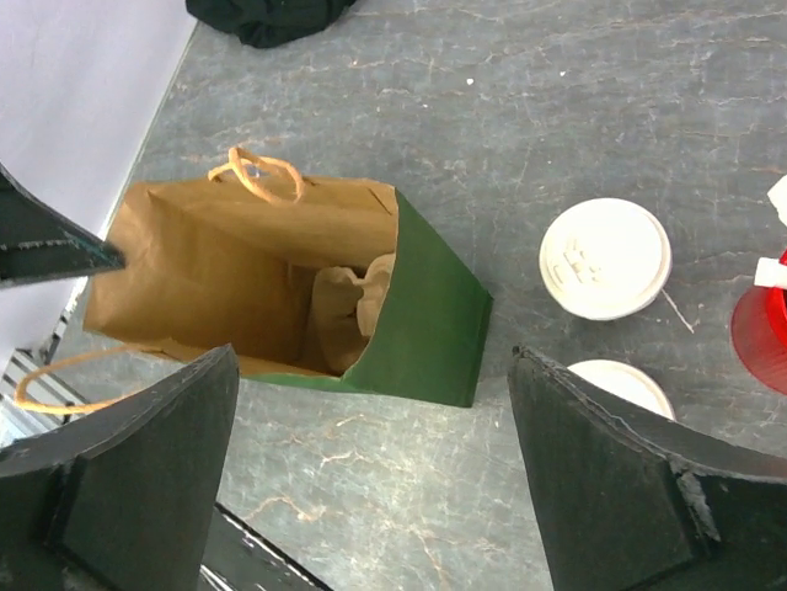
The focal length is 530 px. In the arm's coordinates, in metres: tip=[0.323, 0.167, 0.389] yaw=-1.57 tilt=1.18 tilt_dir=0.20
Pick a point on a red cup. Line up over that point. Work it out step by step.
Red cup: at (780, 357)
Spot straight below the gripper: (548, 408)
Gap right in the image ~ 0.157 m
Gap up in the image ~ 0.025 m
Image right, in the arm's axes = (cos(yaw), sin(yaw)) = (cos(-1.57), sin(-1.57)) = (0.001, -1.000)
Image up, in the arm's axes = (-sin(yaw), cos(yaw)) = (1.000, 0.001)
Move = gap right * image right + gap up * image up = 0.157 * (0.001, -1.000) + 0.025 * (1.000, 0.001) = (0.025, -0.157) m
Target = tip + move = (0.323, 0.167) + (0.025, -0.157) = (0.348, 0.010) m
Distance to move = sqrt(0.025**2 + (-0.157)**2) = 0.159 m
Lined up to begin with (within 0.02 m)? 0.159 >= 0.02, so no
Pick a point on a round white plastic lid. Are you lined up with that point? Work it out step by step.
Round white plastic lid: at (606, 257)
Spot straight below the gripper: (548, 408)
Gap right in the image ~ 0.062 m
Gap up in the image ~ 0.100 m
Image right, in the arm's axes = (cos(yaw), sin(yaw)) = (cos(-1.57), sin(-1.57)) = (0.001, -1.000)
Image up, in the arm's axes = (-sin(yaw), cos(yaw)) = (1.000, 0.001)
Move = gap right * image right + gap up * image up = 0.062 * (0.001, -1.000) + 0.100 * (1.000, 0.001) = (0.100, -0.062) m
Target = tip + move = (0.323, 0.167) + (0.100, -0.062) = (0.423, 0.105) m
Distance to move = sqrt(0.100**2 + (-0.062)**2) = 0.118 m
Lined up (within 0.02 m)? 0.118 >= 0.02, so no
